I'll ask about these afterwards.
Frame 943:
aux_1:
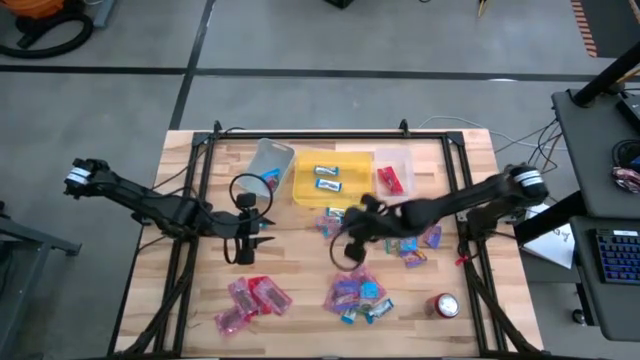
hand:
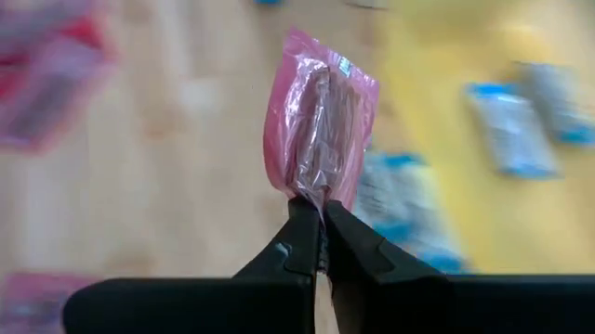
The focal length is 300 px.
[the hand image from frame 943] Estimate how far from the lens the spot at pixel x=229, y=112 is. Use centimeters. 26.2cm.
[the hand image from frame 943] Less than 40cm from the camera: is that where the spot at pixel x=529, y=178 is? Yep.
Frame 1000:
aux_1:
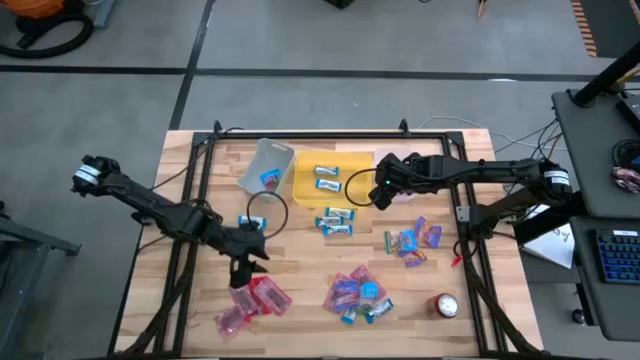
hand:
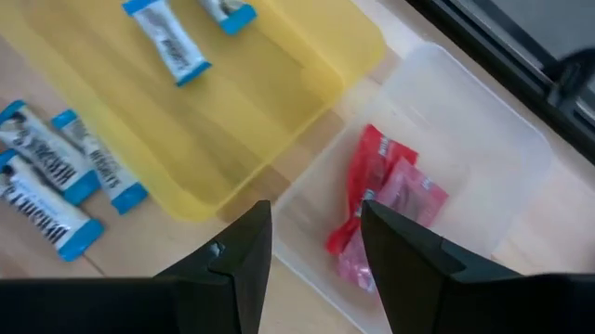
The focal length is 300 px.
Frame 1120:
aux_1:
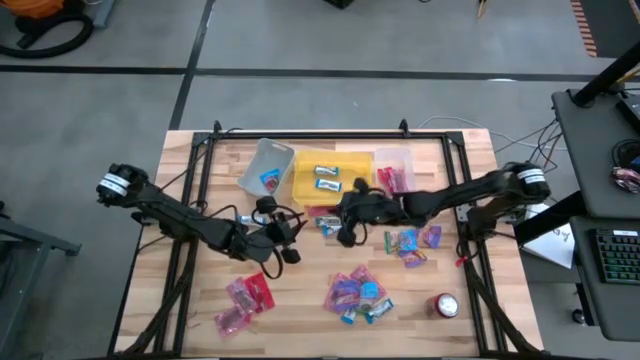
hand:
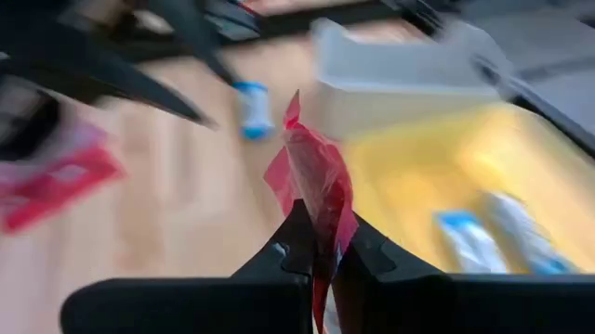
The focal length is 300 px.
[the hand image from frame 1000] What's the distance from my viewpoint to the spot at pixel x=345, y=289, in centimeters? 24.1cm.
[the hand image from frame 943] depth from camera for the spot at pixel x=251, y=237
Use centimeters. 22.4cm.
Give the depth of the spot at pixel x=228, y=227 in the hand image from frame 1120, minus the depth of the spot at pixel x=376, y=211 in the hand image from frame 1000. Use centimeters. 18.9cm.
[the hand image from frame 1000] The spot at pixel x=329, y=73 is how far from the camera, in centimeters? 27.3cm.
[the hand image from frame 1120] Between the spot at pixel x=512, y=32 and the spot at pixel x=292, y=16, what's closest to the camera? The spot at pixel x=292, y=16.
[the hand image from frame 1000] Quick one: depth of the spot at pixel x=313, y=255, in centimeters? 24.3cm.
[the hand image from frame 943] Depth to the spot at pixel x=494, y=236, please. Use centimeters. 22.4cm.
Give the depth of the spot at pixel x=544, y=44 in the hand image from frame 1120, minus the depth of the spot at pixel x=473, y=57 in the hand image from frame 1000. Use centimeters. 173.5cm.
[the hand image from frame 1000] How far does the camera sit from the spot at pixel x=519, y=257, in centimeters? 26.1cm.
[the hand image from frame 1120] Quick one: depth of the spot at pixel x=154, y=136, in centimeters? 36.5cm.
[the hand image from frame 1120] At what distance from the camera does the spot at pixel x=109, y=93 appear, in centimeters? 15.8cm.
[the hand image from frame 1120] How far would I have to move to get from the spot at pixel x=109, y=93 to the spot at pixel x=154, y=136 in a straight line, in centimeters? 21.9cm.
